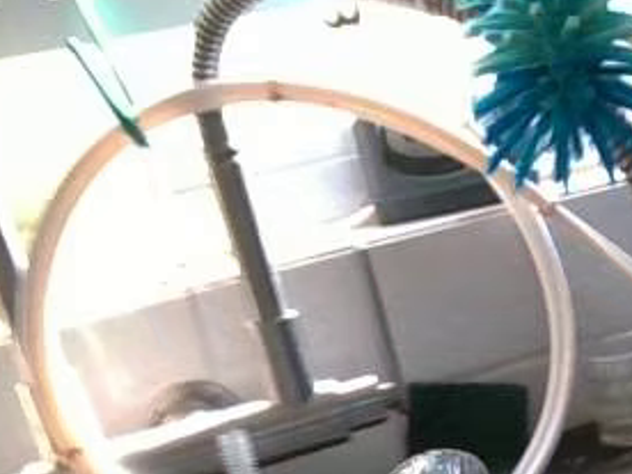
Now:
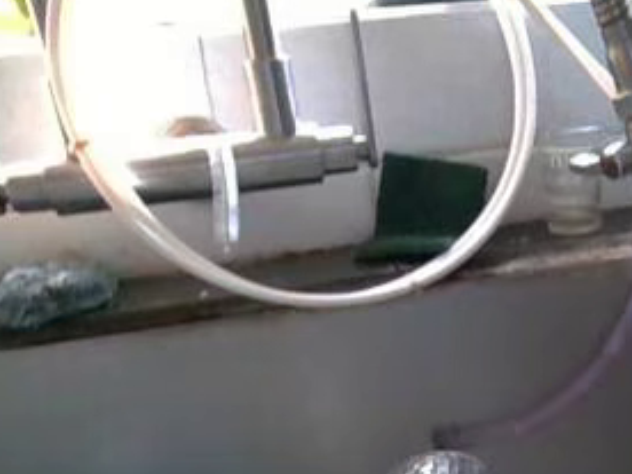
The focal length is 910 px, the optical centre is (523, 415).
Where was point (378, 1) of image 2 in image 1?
[379, 218]
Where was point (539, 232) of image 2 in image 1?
[593, 448]
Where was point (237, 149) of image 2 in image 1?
[249, 425]
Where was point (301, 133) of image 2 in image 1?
[319, 393]
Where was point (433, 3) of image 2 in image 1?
[442, 216]
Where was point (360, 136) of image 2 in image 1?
[386, 383]
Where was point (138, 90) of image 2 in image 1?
[128, 366]
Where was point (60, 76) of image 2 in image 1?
[41, 383]
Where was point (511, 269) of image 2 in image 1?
out of view
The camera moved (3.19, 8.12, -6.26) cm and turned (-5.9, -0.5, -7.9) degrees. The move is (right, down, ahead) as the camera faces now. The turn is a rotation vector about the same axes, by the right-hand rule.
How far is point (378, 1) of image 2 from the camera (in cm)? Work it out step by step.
Match in image 1: (379, 218)
Lens distortion: small
Without the rotation = (379, 218) rotated by (5.9, 0.5, 7.9) degrees = (419, 100)
Shift in y = 100 − 1 = 99 px
Pixels from centre = 100 − 415 = -315 px
Depth = (focal length × move down − pixels from centre × move ahead) ÷ shift = (910 × 8.12 − (-315) × (-6.26)) ÷ 99 = (7389.2 − 1971.9) ÷ 99 = 5417.3 ÷ 99 = 54.7 cm
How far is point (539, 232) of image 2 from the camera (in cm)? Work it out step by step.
Match in image 1: (593, 448)
Lens distortion: small
Without the rotation = (593, 448) rotated by (5.9, 0.5, 7.9) degrees = (602, 364)
Shift in y = 364 − 232 = 132 px
Pixels from centre = 364 − 415 = -51 px
Depth = (focal length × move down − pixels from centre × move ahead) ÷ shift = (910 × 8.12 − (-51) × (-6.26)) ÷ 132 = (7389.2 − 319.26) ÷ 132 = 7069.94 ÷ 132 = 53.6 cm
